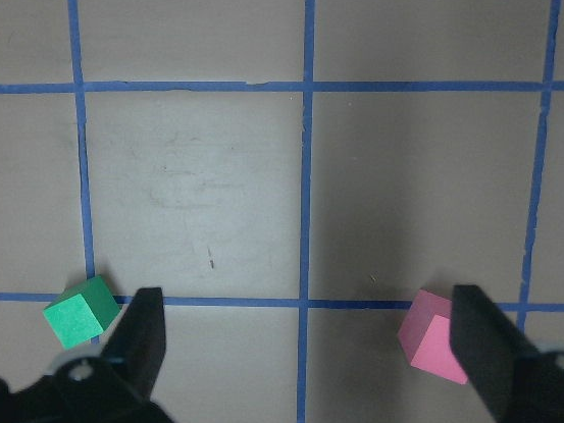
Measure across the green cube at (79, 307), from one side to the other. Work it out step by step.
True size ≈ 5.7 cm
Edges: (68, 290), (97, 336)
Size in the image = √((97 − 68)² + (336 − 290)²) = 54 px
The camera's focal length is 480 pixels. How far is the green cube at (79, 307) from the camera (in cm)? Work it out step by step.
Distance from the camera = focal length × true size / size in the image = 480 × 5.7 / 54 = 50.7 cm
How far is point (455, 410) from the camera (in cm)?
54.9
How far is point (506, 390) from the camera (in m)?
0.107
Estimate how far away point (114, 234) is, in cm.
52.8
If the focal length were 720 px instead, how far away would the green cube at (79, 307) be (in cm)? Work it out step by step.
Distance from the camera = focal length × true size / size in the image = 720 × 5.7 / 54 = 76.0 cm
